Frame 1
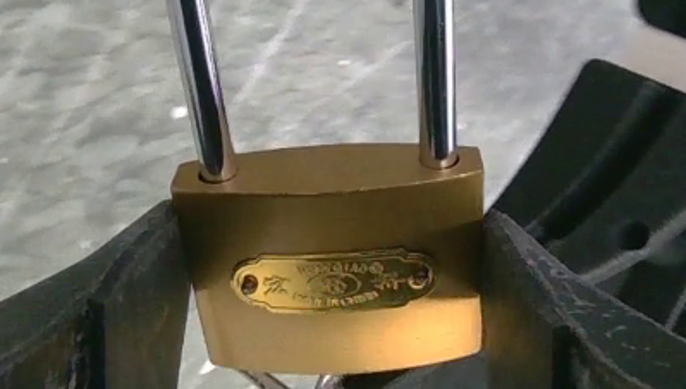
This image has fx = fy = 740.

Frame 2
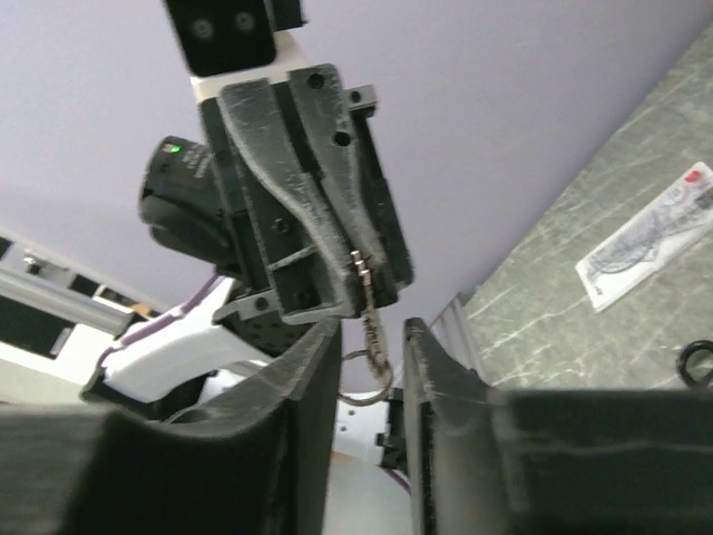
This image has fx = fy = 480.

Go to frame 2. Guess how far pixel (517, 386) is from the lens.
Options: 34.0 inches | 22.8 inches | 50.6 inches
22.8 inches
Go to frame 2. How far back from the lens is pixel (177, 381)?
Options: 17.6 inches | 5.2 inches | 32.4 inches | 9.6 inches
17.6 inches
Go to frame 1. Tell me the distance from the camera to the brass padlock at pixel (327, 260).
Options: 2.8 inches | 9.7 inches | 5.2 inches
5.2 inches
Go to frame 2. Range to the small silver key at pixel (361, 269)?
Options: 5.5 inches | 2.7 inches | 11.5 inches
5.5 inches
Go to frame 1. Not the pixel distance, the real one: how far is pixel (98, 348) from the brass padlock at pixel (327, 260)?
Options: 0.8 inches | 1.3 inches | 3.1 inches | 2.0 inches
2.0 inches
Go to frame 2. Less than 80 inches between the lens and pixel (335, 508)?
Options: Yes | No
Yes
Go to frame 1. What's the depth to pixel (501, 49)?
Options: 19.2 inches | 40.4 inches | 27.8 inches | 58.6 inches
19.2 inches
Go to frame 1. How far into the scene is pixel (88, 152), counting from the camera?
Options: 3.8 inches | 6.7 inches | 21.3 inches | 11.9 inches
11.9 inches
